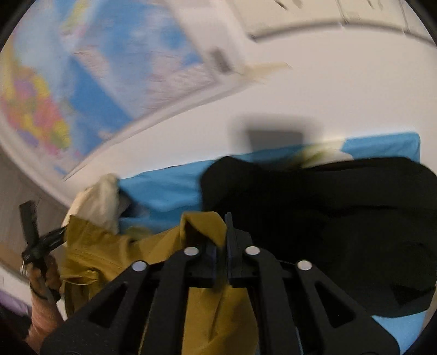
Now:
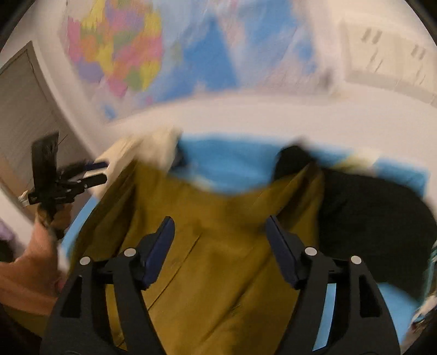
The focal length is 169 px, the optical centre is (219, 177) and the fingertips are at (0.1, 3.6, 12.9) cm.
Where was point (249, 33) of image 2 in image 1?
[109, 56]
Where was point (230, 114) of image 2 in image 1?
[143, 146]
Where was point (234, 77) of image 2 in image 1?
[121, 108]
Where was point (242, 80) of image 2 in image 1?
[129, 109]
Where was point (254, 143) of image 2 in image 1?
[186, 166]
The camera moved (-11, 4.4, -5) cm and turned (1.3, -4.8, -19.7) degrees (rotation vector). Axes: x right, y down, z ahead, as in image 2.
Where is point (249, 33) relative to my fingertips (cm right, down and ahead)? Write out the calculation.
Match in image 1: (109, 56)
Lens distortion: too large to triangulate
Depth by eye: about 18.8 cm
Right of the camera: about 4.7 cm
Down from the camera: about -22.3 cm
Offset = (right, down, depth) - fingertips = (4.7, -22.3, 18.8) - (0.1, 3.6, 12.9) = (4.6, -25.9, 5.9) cm
If I closed now, would that point be between the fingertips? no
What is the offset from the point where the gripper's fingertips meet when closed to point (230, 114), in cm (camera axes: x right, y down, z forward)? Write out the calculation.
Match in image 1: (143, 146)
Lens distortion: too large to triangulate
Depth by eye: about 32.8 cm
Right of the camera: about 2.4 cm
Down from the camera: about -12.8 cm
Offset = (right, down, depth) - fingertips = (2.4, -12.8, 32.8) - (0.1, 3.6, 12.9) = (2.3, -16.4, 19.9) cm
If I closed now, would that point be between the fingertips? no
